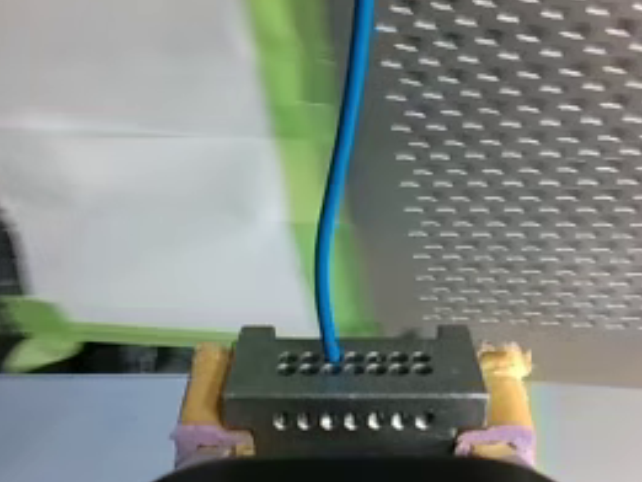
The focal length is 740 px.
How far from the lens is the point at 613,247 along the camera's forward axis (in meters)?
0.43

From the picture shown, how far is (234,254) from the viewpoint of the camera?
529 mm

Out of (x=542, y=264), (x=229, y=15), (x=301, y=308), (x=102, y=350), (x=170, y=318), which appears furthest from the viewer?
(x=102, y=350)

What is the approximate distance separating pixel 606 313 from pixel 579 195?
0.331ft

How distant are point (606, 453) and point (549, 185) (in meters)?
0.27

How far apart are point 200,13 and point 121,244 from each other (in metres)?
0.22

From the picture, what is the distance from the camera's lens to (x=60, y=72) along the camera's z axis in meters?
0.47

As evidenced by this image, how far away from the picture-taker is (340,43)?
1.275 feet

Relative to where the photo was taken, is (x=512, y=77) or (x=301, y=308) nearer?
(x=512, y=77)

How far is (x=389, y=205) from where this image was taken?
0.46 metres

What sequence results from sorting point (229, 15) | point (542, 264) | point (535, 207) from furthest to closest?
point (542, 264), point (535, 207), point (229, 15)

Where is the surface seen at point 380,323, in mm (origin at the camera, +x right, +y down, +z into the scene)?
(43, 60, 537)

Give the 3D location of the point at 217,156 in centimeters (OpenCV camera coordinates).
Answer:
(-6.5, -5.3, 47.1)

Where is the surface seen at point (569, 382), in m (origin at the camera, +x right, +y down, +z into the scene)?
(0.180, 0.102, 0.527)

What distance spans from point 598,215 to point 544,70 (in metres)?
0.10

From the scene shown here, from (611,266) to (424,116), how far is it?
151mm

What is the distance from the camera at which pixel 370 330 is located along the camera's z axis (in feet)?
1.79

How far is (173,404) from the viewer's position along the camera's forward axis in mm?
635

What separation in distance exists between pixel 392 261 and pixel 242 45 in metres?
0.17

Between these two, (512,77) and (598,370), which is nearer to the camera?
(512,77)

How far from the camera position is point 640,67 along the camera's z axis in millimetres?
353

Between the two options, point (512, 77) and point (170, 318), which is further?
point (170, 318)

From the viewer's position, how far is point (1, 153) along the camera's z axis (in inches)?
21.91
